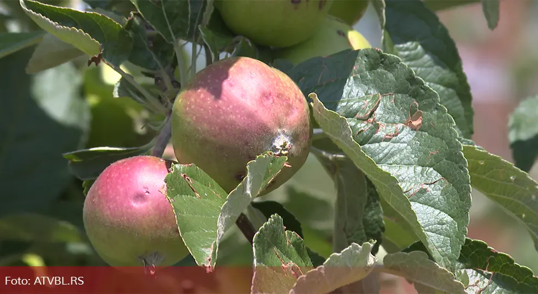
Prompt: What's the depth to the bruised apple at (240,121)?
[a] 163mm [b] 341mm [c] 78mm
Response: b

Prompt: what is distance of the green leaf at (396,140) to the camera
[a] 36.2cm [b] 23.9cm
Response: a

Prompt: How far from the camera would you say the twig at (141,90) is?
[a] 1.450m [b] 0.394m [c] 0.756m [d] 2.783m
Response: b

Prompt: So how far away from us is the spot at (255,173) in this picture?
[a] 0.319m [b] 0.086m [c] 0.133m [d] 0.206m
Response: a

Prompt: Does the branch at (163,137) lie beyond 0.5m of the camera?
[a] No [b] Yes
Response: a

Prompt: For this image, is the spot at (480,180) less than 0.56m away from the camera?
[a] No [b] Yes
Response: b

